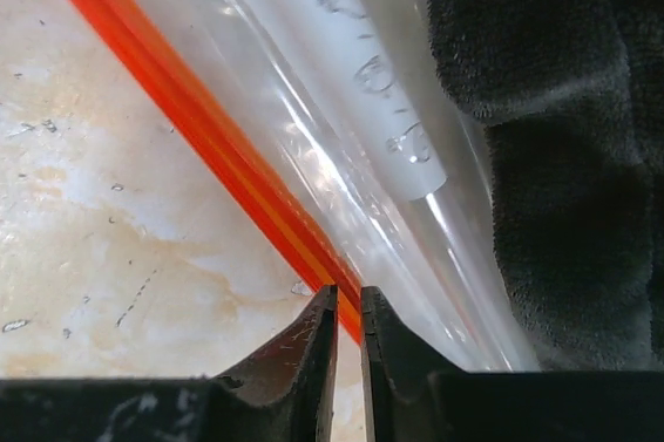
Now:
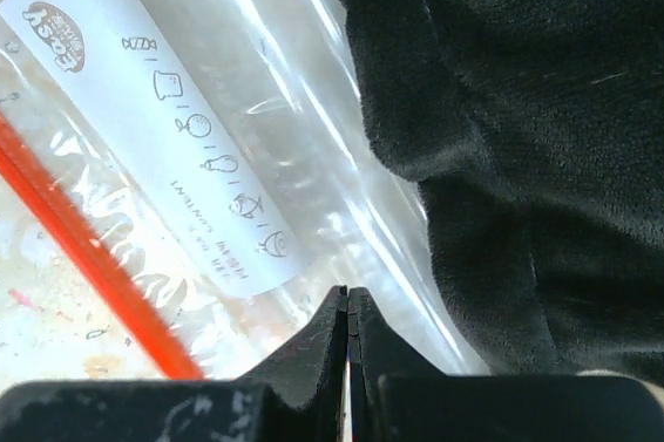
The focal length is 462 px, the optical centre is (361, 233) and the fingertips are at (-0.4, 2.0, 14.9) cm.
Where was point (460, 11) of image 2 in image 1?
out of view
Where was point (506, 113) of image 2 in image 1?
out of view
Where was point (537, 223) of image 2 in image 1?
out of view
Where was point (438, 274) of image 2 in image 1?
[507, 255]
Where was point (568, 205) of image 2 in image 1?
out of view
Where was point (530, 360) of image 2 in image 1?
[619, 367]
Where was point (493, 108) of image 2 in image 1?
out of view
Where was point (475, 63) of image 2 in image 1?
out of view
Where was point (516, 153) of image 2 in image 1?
out of view
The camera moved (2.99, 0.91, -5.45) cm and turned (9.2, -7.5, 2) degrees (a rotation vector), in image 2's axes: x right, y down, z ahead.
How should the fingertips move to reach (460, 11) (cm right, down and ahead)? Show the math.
Same point in image 1: out of view, so can't triangulate
Depth ≈ 13.0 cm
Right of the camera = (x − centre x) × depth / focal length = (460 − 361) × 13.0 / 462 = 2.8 cm
Down from the camera = (y − centre y) × depth / focal length = (11 − 233) × 13.0 / 462 = -6.2 cm
Offset = (right, down, depth) − fingertips = (2.8, -6.2, 13.0) − (-0.4, 2.0, 14.9) = (3.2, -8.2, -1.9) cm
Between the fingers? no
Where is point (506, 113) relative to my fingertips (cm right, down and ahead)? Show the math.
Same point in image 1: out of view, so can't triangulate
Depth ≈ 13.2 cm
Right of the camera = (x − centre x) × depth / focal length = (506 − 361) × 13.2 / 462 = 4.1 cm
Down from the camera = (y − centre y) × depth / focal length = (113 − 233) × 13.2 / 462 = -3.4 cm
Offset = (right, down, depth) − fingertips = (4.1, -3.4, 13.2) − (-0.4, 2.0, 14.9) = (4.5, -5.4, -1.7) cm
Between the fingers? no
